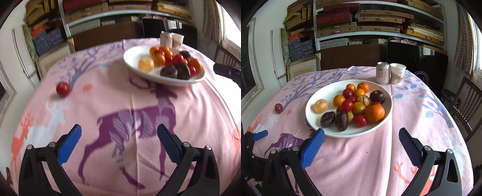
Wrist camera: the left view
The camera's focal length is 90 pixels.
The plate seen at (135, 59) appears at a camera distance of 10.8 inches.
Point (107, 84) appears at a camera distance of 8.7 inches.
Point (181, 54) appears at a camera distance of 8.9 inches.
